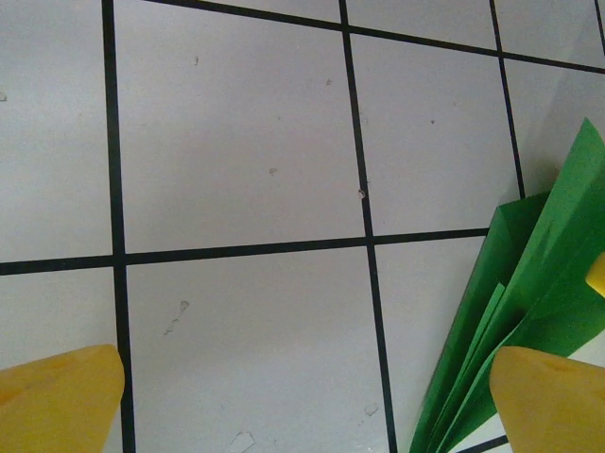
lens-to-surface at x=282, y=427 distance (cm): 14.0
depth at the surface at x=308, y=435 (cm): 14.4
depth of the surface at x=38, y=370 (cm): 7.7
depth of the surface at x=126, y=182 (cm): 13.1
